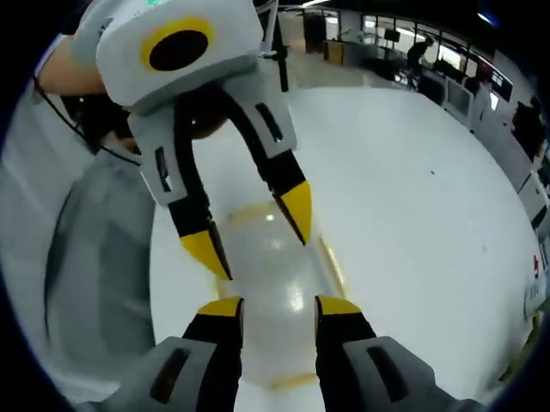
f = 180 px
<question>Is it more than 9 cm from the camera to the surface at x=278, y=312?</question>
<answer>Yes</answer>
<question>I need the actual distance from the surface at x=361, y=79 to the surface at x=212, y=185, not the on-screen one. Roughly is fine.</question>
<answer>Roughly 409 cm</answer>
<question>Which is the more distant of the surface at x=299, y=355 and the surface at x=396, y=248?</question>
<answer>The surface at x=396, y=248</answer>
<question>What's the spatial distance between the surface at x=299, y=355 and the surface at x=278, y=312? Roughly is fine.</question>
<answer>Roughly 6 cm</answer>
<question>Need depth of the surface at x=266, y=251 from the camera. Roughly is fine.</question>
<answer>Roughly 24 cm</answer>
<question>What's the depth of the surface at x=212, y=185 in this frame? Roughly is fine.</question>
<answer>Roughly 32 cm</answer>
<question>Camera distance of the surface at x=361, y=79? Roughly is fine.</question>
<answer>Roughly 276 cm</answer>
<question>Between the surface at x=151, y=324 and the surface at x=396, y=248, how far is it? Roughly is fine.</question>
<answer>Roughly 41 cm</answer>
